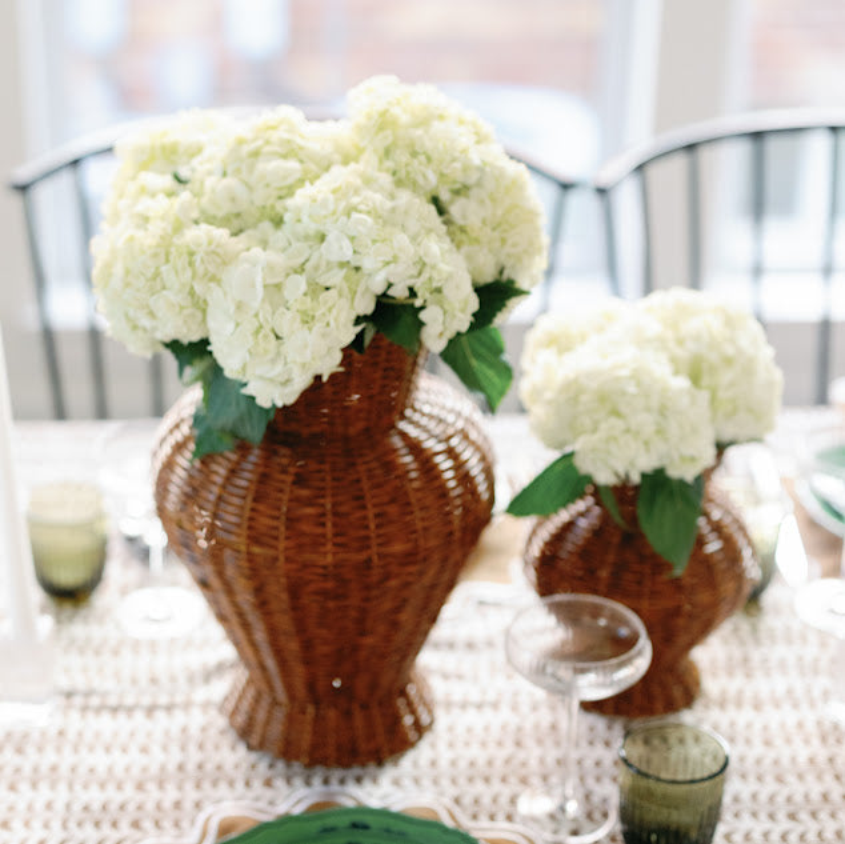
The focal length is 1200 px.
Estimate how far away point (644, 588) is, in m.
0.986
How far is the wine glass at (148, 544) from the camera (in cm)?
116.7
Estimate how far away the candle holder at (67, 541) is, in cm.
113.3
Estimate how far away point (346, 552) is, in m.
0.903
